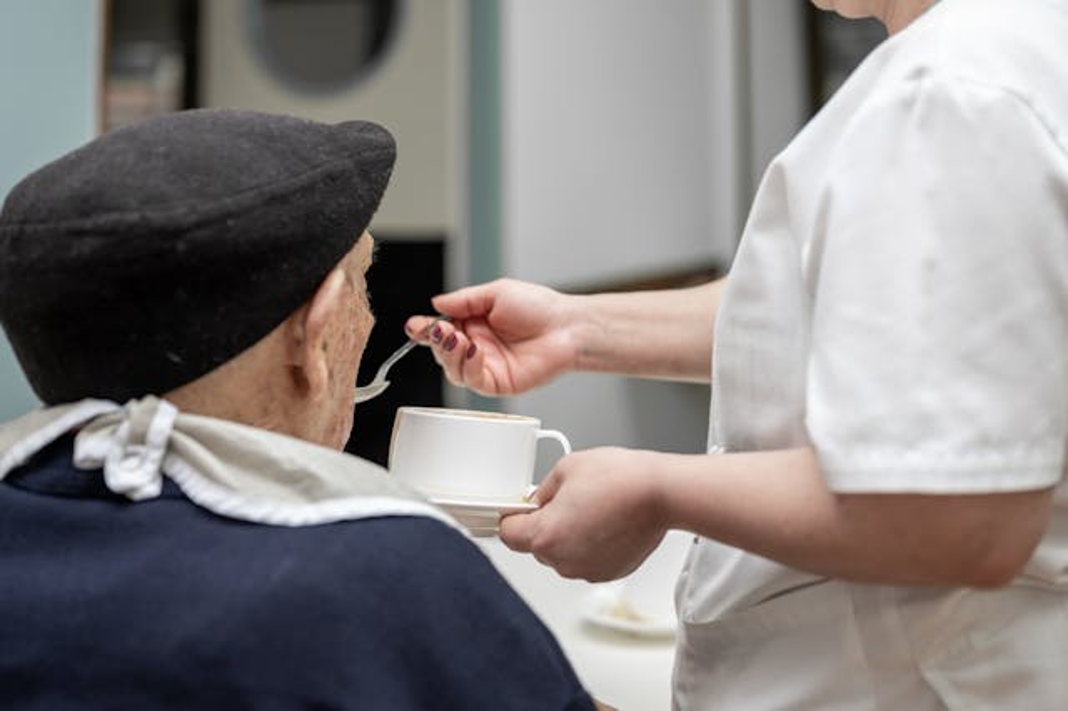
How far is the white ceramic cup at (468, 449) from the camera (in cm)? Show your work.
Opposite edges: (391, 434), (571, 450)
Real span ≈ 10.7 cm
Span in the image = √((571 − 391)² + (450 − 434)²) = 181 px
Focal length ≈ 2350 px
Distance = focal length × real span ÷ span in the image = 2350 × 10.7 ÷ 181 = 138.9 cm
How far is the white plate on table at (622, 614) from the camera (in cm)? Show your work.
Opposite edges: (583, 602), (676, 626)
Real span ≈ 6.5 cm
Span in the image = √((676 − 583)² + (626 − 602)²) = 96 px
Distance = focal length × real span ÷ span in the image = 2350 × 6.5 ÷ 96 = 159.1 cm
